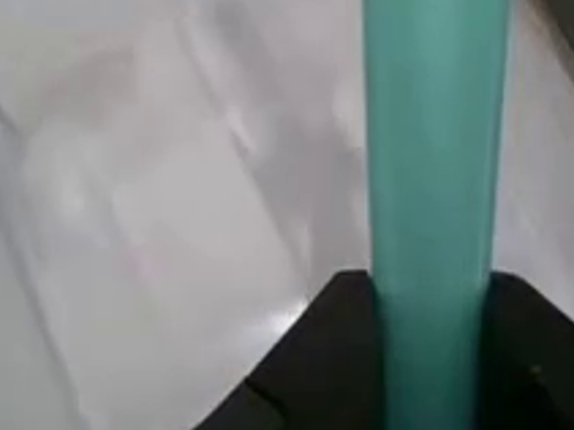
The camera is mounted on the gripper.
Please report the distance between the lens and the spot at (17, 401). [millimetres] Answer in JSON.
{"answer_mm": 205}
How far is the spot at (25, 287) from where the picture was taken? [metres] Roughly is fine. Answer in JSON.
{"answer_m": 0.21}
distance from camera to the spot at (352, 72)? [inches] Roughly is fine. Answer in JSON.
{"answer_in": 9}
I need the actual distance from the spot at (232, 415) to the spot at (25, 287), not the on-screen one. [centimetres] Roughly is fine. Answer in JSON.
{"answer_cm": 15}
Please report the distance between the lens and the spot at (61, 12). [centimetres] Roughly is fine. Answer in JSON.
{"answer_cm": 24}
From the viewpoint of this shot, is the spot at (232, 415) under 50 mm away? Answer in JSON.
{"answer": false}
